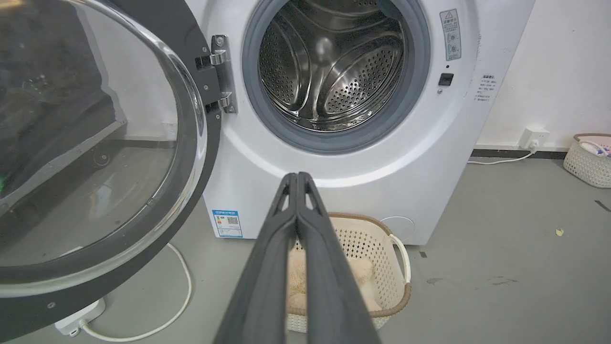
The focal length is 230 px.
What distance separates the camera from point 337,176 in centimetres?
54.8

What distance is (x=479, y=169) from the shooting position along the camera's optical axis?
3.321 feet

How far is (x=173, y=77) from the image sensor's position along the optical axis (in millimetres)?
272

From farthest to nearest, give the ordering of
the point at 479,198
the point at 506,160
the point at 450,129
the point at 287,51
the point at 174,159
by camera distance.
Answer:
1. the point at 506,160
2. the point at 479,198
3. the point at 287,51
4. the point at 450,129
5. the point at 174,159

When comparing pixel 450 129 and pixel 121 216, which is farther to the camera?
pixel 450 129

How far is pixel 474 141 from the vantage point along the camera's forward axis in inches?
18.27

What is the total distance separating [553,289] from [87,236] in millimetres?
1013

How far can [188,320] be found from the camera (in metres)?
0.521

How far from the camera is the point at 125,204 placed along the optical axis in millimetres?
329

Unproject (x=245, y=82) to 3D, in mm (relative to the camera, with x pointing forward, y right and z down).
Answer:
(444, -109, -161)

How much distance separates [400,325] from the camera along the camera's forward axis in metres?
0.517

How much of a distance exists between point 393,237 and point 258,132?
0.380 meters

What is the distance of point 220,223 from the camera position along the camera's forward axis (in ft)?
2.099

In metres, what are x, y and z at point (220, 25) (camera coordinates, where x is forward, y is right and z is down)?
(0.393, -0.141, -0.242)

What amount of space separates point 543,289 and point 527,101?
2.518 feet

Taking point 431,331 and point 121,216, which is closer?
point 121,216

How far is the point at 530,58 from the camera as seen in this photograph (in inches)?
33.24

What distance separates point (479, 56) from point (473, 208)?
638 mm

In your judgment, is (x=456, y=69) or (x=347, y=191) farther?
(x=347, y=191)

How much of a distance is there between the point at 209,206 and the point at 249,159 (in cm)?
19.2

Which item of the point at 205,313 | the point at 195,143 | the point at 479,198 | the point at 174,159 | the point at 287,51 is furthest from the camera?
the point at 479,198

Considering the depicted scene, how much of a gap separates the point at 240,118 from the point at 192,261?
0.439 m

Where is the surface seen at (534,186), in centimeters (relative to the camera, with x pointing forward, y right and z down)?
(91.2, 95.6, 7.9)
